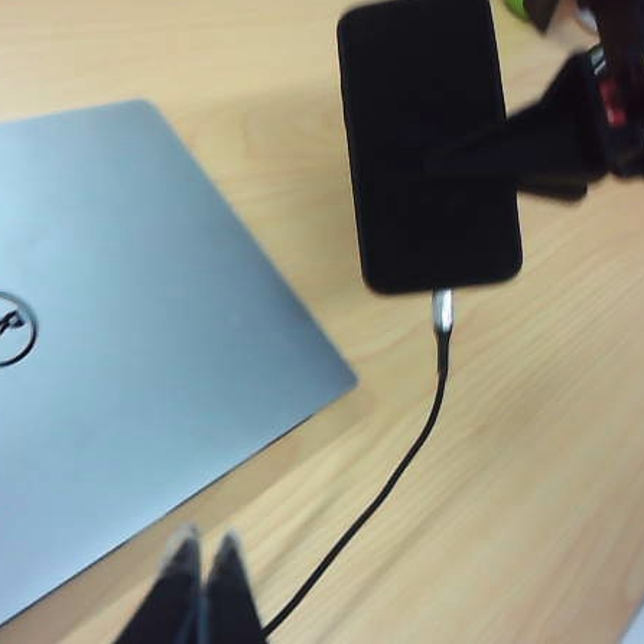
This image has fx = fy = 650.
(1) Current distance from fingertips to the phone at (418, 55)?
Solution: My estimate: 0.306 m.
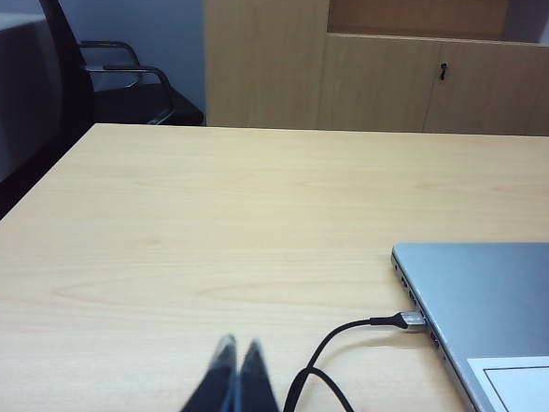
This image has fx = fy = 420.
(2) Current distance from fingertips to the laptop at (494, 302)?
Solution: My estimate: 0.292 m.
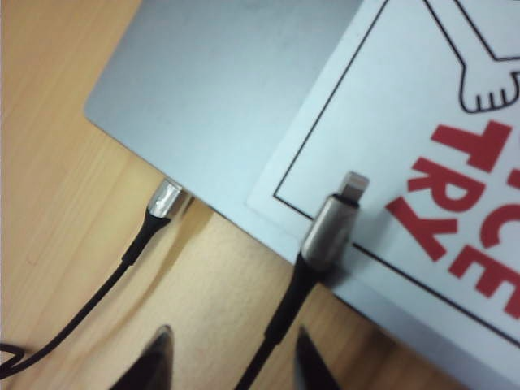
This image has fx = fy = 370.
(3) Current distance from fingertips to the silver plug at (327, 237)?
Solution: My estimate: 0.037 m.
